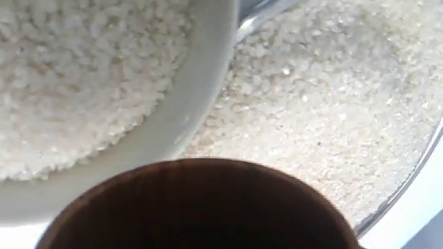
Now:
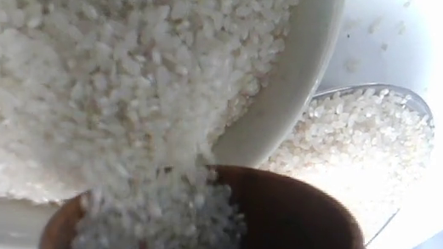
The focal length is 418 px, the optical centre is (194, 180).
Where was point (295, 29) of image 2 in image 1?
out of view
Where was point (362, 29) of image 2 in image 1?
out of view
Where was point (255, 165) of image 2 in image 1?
[214, 76]
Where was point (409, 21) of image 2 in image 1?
out of view
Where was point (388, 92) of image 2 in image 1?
out of view
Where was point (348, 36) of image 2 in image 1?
out of view
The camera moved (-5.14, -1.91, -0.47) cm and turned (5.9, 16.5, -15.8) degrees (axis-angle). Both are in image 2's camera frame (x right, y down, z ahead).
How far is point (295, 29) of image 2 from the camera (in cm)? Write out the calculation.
In image 1: out of view, so can't triangulate
Depth by eye ≈ 12.3 cm
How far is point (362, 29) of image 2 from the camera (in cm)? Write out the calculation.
In image 1: out of view, so can't triangulate
Depth by eye ≈ 20.4 cm
